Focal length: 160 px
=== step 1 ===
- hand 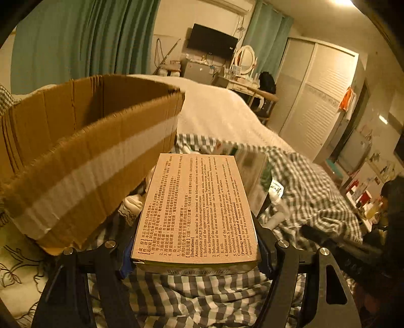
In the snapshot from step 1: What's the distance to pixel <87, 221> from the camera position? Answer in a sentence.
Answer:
Relative to the camera, pixel <87, 221> sits at a depth of 11.4 centimetres.
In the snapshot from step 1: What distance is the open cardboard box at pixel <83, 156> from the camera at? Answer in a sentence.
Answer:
The depth at the open cardboard box at pixel <83, 156> is 9.2 centimetres.
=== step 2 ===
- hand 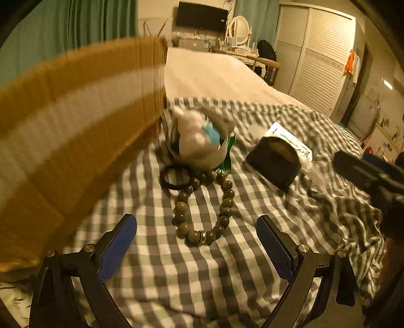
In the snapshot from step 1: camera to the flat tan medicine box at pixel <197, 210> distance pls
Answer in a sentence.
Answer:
Seen from the camera, the flat tan medicine box at pixel <197, 210> lies at a depth of 10.1 centimetres.
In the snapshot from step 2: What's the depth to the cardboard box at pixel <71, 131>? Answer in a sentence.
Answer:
Along the camera's viewing axis, the cardboard box at pixel <71, 131> is 7.5 centimetres out.
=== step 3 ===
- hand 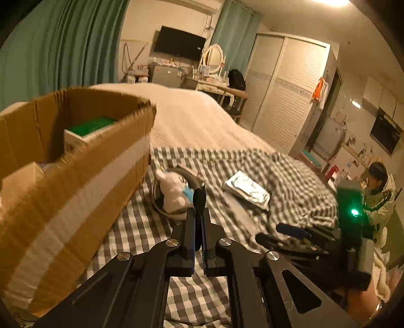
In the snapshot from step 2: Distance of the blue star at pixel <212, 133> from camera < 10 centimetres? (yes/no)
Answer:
no
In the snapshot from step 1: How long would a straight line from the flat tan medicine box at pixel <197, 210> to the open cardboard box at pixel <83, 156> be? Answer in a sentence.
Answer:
A string stretched from the flat tan medicine box at pixel <197, 210> to the open cardboard box at pixel <83, 156> would measure 9.1 centimetres.
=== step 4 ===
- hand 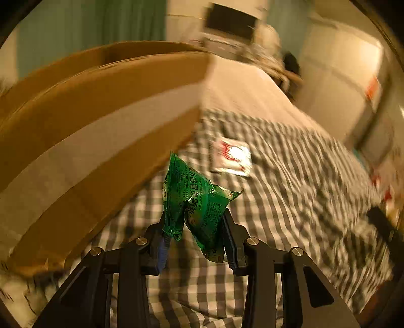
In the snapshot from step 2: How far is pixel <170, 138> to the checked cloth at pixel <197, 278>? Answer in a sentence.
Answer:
Pixel <170, 138> and the checked cloth at pixel <197, 278> are 15.9 centimetres apart.
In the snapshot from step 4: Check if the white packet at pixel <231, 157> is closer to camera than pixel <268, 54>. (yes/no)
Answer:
yes
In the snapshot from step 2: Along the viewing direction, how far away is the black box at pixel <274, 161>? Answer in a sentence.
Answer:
Looking through the camera, the black box at pixel <274, 161> is about 19.0 centimetres away.
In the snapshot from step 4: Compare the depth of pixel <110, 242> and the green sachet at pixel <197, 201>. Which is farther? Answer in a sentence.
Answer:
Comparing the green sachet at pixel <197, 201> and pixel <110, 242>, the more distant object is pixel <110, 242>.
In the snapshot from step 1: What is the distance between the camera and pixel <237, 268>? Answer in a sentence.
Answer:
As far as I can tell, pixel <237, 268> is 7.9 centimetres from the camera.
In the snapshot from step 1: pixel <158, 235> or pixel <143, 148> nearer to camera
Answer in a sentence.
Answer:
Of pixel <158, 235> and pixel <143, 148>, the lower depth value goes to pixel <158, 235>.
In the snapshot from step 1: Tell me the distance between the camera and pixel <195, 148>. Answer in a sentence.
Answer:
The depth at pixel <195, 148> is 33.8 centimetres.
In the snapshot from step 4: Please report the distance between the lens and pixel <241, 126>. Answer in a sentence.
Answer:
As far as I can tell, pixel <241, 126> is 28.9 centimetres from the camera.
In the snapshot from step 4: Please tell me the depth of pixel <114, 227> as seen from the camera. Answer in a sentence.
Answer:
The camera is separated from pixel <114, 227> by 14.8 centimetres.
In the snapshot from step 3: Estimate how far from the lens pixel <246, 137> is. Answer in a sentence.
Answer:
From where the picture was taken, pixel <246, 137> is about 54.8 centimetres away.
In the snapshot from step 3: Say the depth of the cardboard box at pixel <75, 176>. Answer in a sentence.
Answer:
As far as I can tell, the cardboard box at pixel <75, 176> is 7.8 centimetres from the camera.
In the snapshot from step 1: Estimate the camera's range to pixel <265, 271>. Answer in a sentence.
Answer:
The range from the camera to pixel <265, 271> is 6.7 centimetres.
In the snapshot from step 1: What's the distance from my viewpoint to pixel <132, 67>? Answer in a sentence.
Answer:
Pixel <132, 67> lies at roughly 174.1 centimetres from the camera.
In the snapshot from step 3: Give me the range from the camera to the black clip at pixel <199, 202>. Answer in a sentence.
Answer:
The distance between the lens and the black clip at pixel <199, 202> is 11.6 centimetres.
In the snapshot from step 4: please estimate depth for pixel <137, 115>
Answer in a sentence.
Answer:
The camera's distance to pixel <137, 115> comes out to 9.7 centimetres.
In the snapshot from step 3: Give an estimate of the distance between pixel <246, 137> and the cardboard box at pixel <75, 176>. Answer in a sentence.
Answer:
A string stretched from pixel <246, 137> to the cardboard box at pixel <75, 176> would measure 55.5 centimetres.
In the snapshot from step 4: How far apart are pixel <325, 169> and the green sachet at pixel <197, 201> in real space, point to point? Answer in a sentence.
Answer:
A straight line from pixel <325, 169> to the green sachet at pixel <197, 201> would be 31.3 centimetres long.
